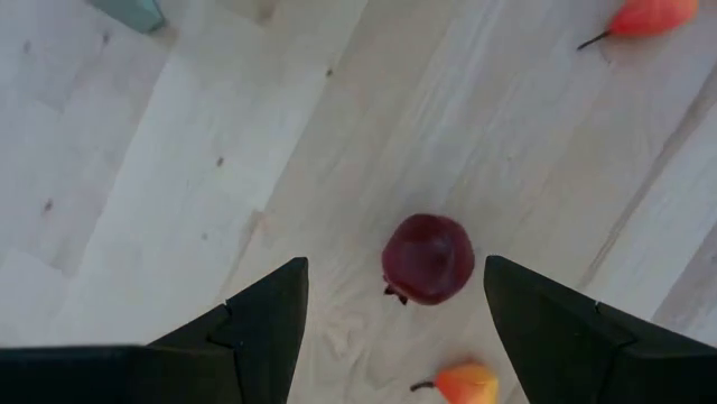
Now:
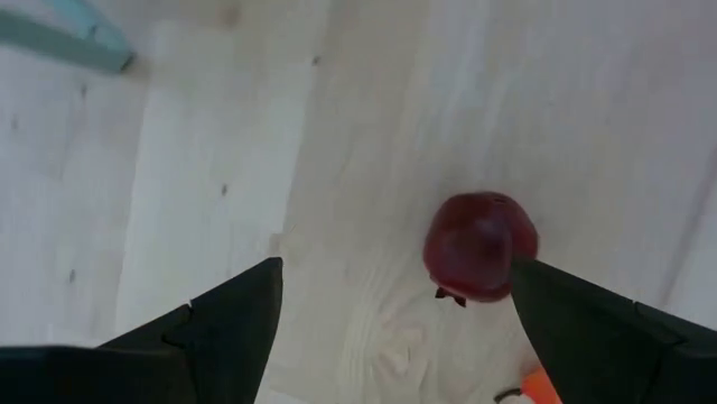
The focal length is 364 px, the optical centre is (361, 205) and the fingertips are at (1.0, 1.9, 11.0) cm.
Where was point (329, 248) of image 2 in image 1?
[302, 234]
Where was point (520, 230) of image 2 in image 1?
[462, 253]
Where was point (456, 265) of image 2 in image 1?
[408, 270]
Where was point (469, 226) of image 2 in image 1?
[425, 242]
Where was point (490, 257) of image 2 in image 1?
[435, 269]
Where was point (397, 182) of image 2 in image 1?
[373, 191]
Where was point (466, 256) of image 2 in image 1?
[417, 264]
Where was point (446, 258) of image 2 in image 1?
[401, 263]
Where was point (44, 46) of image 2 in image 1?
out of view
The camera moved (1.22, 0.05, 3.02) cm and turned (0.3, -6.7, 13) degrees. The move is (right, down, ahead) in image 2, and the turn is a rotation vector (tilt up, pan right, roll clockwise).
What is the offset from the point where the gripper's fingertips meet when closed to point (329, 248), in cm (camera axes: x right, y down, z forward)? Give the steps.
In image 1: (302, 234)
Lens distortion: small
Without the rotation = (302, 234) rotated by (-0.3, 6.7, -13) degrees = (353, 243)
Shift in x = 353 − 329 = 24 px
Pixels from centre = 353 − 361 = -8 px
Depth = (focal length × move right − pixels from centre × move ahead) ÷ shift = (364 × 1.22 − (-8) × 3.02) ÷ 24 = (444.08 − (-24.16)) ÷ 24 = 468.24 ÷ 24 = 19.5 cm
Right of the camera = (x − centre x) × depth ÷ focal length = (329 − 361) × 19.5 ÷ 364 = -1.7 cm
Down from the camera = (y − centre y) × depth ÷ focal length = (248 − 205) × 19.5 ÷ 364 = 2.3 cm
From the fingertips = (right, down, depth) − fingertips = (-1.7, 2.3, 19.5) − (1.0, 1.9, 11.0) = (-2.7, 0.4, 8.5) cm
If I closed now, would that point be between the fingertips? no
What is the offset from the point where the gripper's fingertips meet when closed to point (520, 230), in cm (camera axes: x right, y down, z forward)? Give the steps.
In image 1: (462, 253)
Lens distortion: small
Without the rotation = (462, 253) rotated by (-0.3, 6.7, -13) degrees = (518, 227)
Shift in y = 227 − 230 = -3 px, too small to triangulate
Estimated depth ≈ 14.9 cm
Right of the camera = (x − centre x) × depth ÷ focal length = (520 − 361) × 14.9 ÷ 364 = 6.5 cm
Down from the camera = (y − centre y) × depth ÷ focal length = (230 − 205) × 14.9 ÷ 364 = 1.0 cm
From the fingertips = (right, down, depth) − fingertips = (6.5, 1.0, 14.9) − (1.0, 1.9, 11.0) = (5.5, -0.9, 3.9) cm
If I closed now, would that point be between the fingertips? no
